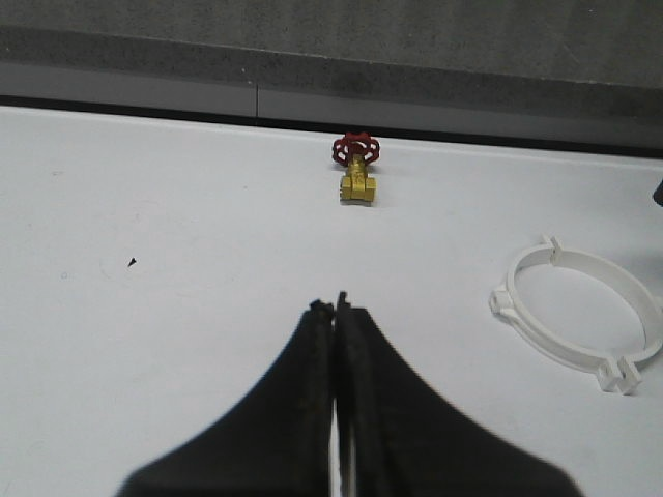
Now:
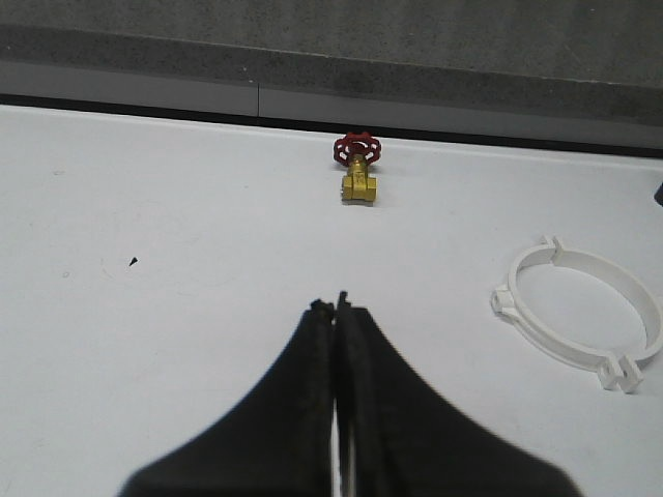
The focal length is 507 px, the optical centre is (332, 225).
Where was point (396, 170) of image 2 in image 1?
[395, 170]
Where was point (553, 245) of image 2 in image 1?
[552, 245]
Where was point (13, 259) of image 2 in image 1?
[12, 260]
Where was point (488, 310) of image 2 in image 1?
[487, 311]
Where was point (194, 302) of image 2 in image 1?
[192, 303]
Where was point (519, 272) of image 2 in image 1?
[518, 273]
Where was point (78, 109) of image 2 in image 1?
[77, 110]
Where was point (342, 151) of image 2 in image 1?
[341, 151]
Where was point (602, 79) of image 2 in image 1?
[601, 79]
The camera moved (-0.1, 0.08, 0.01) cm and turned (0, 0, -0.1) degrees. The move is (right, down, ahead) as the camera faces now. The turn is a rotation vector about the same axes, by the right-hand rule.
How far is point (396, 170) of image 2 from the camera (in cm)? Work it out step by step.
In image 1: (395, 170)
Lens distortion: small
Without the rotation = (395, 170) rotated by (0, 0, 0.1) degrees = (395, 170)
Parallax in x = 395 − 396 = -1 px, too small to triangulate
Depth ≈ 57.8 cm
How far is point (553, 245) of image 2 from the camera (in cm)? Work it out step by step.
In image 1: (552, 245)
Lens distortion: small
Without the rotation = (552, 245) rotated by (0, 0, 0.1) degrees = (552, 245)
Parallax in x = 552 − 553 = -1 px, too small to triangulate
Depth ≈ 48.3 cm
